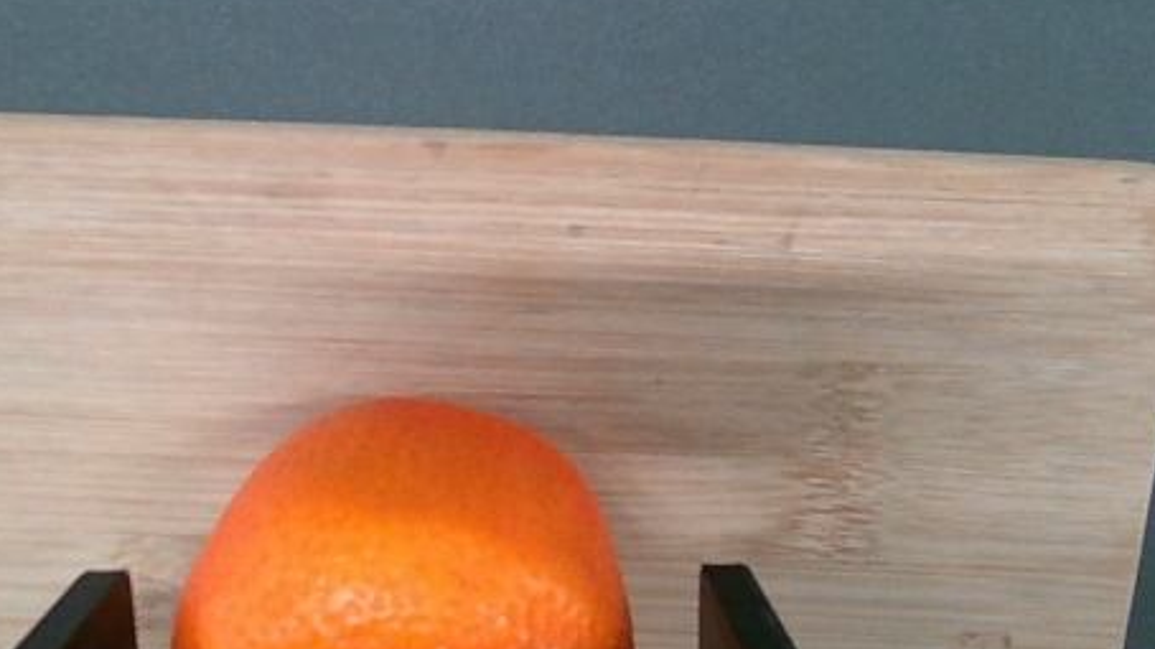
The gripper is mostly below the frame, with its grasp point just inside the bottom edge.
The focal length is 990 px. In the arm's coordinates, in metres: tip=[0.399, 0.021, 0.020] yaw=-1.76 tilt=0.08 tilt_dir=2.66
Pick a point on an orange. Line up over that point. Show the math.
Orange: pixel (398, 607)
Going straight down, the gripper lands at: (421, 633)
Gap right in the image ≈ 0.001 m
Gap up in the image ≈ 0.028 m
Image right, in the arm's axes = (cos(yaw), sin(yaw)) = (cos(-1.76), sin(-1.76)) = (-0.188, -0.982)
Image up, in the arm's axes = (-sin(yaw), cos(yaw)) = (0.982, -0.188)
Move = gap right * image right + gap up * image up = 0.001 * (-0.188, -0.982) + 0.028 * (0.982, -0.188) = (0.027, -0.006) m
New position = tip + move = (0.399, 0.021) + (0.027, -0.006) = (0.426, 0.015) m
Length of the move = sqrt(0.027^2 + (-0.006)^2) = 0.028 m
Lined up already (within 0.02 m)? 0.028 >= 0.02, so no
